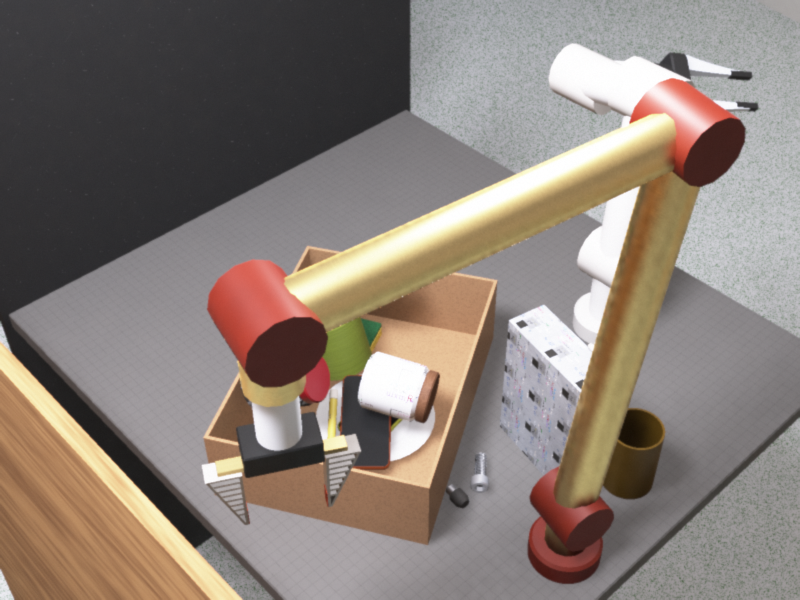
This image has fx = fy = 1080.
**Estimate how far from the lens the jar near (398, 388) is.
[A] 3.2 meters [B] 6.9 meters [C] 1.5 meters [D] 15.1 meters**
[C] 1.5 meters

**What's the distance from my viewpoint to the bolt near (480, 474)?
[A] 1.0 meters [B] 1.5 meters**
[B] 1.5 meters

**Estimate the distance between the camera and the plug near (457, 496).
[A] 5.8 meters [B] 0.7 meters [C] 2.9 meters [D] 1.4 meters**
[D] 1.4 meters

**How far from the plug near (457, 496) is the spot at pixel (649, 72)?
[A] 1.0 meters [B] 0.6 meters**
[B] 0.6 meters

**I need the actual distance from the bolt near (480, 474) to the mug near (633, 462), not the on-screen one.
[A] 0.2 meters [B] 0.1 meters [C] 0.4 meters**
[A] 0.2 meters

